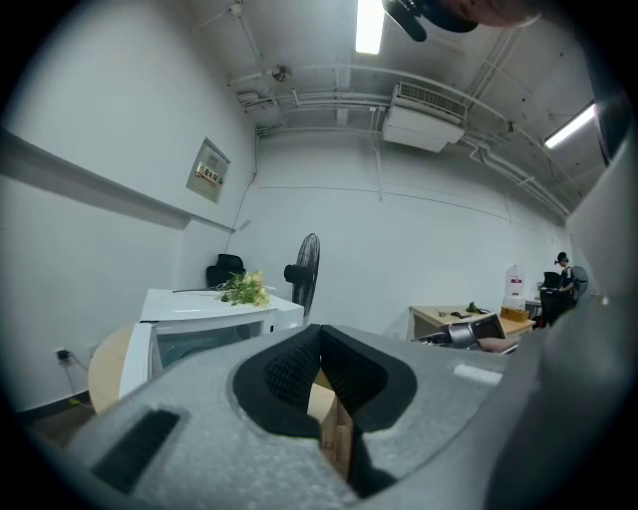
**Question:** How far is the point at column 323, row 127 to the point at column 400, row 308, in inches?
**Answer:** Approximately 106.2 in

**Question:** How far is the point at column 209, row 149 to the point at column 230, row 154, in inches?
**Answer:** Approximately 12.3 in

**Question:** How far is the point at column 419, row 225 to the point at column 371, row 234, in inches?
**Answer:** Approximately 26.4 in

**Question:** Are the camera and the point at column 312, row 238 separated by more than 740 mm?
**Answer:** Yes

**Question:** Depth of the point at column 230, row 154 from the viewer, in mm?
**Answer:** Approximately 1442 mm

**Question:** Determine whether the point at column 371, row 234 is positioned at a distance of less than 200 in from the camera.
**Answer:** Yes

